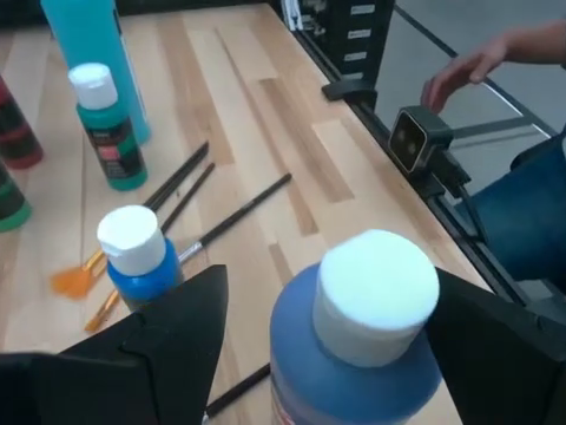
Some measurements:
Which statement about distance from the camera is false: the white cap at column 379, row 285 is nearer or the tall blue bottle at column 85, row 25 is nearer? The tall blue bottle is nearer.
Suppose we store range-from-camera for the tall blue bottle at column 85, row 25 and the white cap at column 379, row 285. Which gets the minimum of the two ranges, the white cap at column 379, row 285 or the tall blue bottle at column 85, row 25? The white cap.
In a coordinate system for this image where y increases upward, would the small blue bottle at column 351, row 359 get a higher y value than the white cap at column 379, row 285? No.
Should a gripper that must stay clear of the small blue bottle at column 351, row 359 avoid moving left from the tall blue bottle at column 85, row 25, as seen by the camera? No.
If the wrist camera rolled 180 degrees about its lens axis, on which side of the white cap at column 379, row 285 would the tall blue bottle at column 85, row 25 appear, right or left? Right.
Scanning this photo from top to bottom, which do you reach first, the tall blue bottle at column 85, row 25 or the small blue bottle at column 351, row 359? The tall blue bottle.
